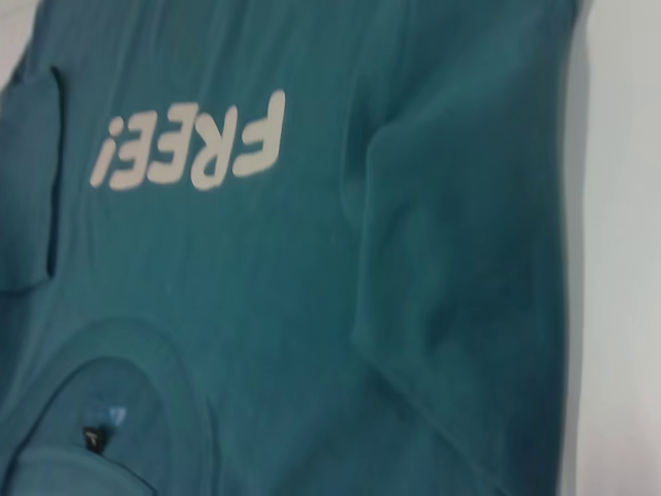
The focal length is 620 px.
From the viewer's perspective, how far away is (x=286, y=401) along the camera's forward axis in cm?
28.4

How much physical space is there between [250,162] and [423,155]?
115 mm

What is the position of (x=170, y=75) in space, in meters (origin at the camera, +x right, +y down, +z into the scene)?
(-0.110, -0.116, 0.417)

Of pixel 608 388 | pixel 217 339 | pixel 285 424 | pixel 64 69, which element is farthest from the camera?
pixel 64 69

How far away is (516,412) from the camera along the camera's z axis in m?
0.22

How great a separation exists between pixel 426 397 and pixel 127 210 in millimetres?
247

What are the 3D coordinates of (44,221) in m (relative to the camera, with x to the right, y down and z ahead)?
(-0.211, -0.021, 0.458)

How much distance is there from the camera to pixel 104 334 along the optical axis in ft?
1.25

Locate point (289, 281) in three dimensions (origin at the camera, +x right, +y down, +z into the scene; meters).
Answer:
(-0.023, 0.015, 0.304)

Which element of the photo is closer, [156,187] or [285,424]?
[285,424]

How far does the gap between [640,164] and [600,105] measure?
29 mm

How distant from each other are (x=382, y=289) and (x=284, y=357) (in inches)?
2.39

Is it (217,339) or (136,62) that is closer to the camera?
(217,339)

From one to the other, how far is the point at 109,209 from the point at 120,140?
5.2cm

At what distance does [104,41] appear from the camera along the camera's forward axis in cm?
48.5

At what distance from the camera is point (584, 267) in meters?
0.23

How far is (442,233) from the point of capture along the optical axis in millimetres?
255

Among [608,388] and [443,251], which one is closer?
[608,388]

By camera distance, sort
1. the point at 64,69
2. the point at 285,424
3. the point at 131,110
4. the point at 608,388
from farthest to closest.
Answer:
the point at 64,69
the point at 131,110
the point at 285,424
the point at 608,388

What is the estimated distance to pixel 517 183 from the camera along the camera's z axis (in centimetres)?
24.6

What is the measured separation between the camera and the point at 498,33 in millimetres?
273

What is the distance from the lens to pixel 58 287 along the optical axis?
1.393 feet

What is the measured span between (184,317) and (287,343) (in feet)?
0.25
